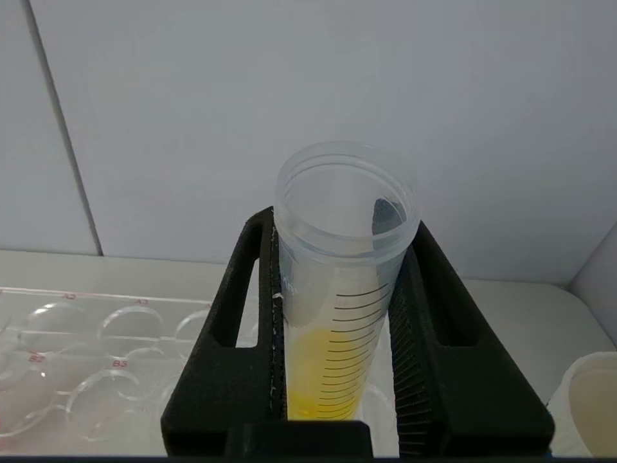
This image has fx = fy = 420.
Between the surface at (54, 321) and the surface at (331, 355), the nearer to the camera turns out to be the surface at (331, 355).
Between the surface at (328, 63) and the surface at (512, 328), the nearer to the camera turns out to be the surface at (328, 63).
Between the surface at (555, 64) and the surface at (3, 185), the nearer to the camera turns out to be the surface at (555, 64).
Looking through the camera, the surface at (278, 107) is about 25.5 cm away.
The Euclidean distance from the surface at (3, 185) to the surface at (555, 64) measures 36.5 cm.
